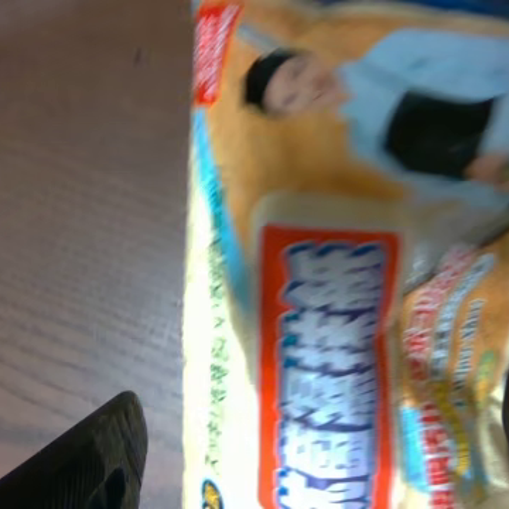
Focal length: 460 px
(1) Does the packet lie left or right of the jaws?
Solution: Right.
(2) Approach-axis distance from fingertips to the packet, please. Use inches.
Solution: 1.3 inches.
